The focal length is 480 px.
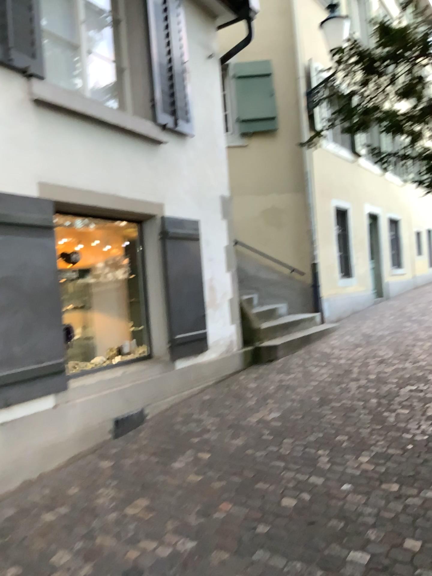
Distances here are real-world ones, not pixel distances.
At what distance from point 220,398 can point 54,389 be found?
1.87 m

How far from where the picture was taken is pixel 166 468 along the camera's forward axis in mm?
3371

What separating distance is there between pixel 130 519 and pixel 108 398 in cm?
138

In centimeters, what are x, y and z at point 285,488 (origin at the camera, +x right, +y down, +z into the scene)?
(43, 126, 295)

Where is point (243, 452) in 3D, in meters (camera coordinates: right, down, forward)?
(0.21, 1.26, 3.55)

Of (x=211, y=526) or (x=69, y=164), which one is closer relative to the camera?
(x=211, y=526)

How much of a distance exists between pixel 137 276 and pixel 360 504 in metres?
2.95

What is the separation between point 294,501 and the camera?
9.16 ft

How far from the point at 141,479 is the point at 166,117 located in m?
3.44

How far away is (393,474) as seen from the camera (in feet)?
9.91

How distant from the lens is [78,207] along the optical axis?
4.06 metres

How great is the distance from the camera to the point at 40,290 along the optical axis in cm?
351

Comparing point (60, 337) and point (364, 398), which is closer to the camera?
point (60, 337)

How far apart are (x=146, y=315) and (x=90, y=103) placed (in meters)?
2.00

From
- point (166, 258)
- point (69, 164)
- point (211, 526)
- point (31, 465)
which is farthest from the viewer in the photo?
point (166, 258)

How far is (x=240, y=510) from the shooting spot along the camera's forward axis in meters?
2.74

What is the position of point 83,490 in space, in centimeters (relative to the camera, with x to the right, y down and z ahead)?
(-86, 136, 315)

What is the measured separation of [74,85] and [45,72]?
29 cm

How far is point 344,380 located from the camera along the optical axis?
16.2 feet

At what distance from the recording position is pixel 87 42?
4.39 m

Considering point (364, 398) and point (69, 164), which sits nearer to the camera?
point (69, 164)

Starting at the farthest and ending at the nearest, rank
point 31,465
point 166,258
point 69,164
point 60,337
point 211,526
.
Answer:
point 166,258, point 69,164, point 60,337, point 31,465, point 211,526

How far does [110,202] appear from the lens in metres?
4.27
